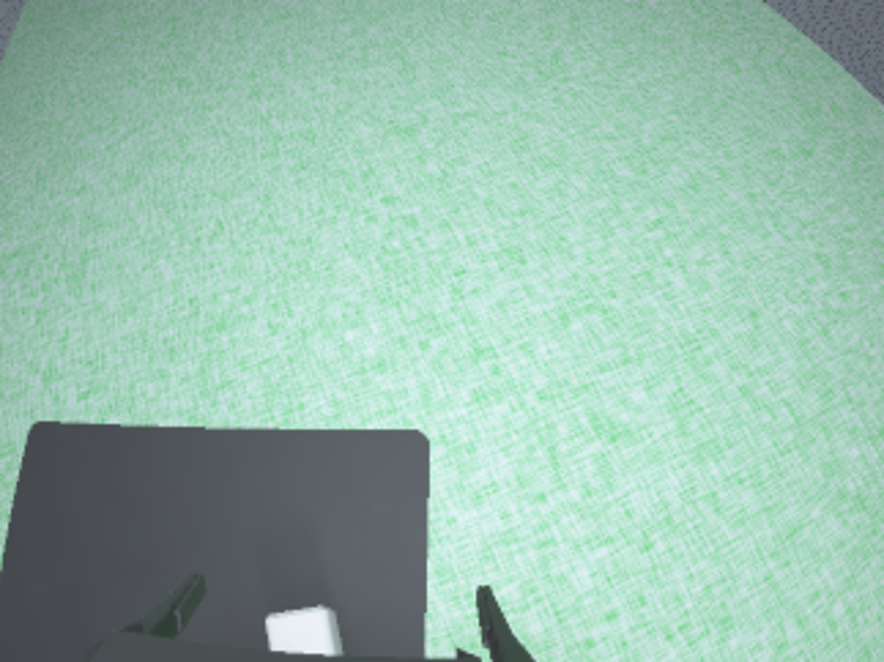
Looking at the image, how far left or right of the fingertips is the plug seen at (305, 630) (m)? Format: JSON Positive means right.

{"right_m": -0.031}

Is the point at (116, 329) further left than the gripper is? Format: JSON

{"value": true}

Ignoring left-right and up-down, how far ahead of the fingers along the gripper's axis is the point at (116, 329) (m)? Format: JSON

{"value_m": 0.237}

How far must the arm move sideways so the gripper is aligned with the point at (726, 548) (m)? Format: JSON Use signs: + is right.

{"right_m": 0.197}

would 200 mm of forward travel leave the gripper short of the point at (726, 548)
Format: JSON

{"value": false}

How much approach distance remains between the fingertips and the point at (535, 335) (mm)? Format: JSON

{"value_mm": 201}

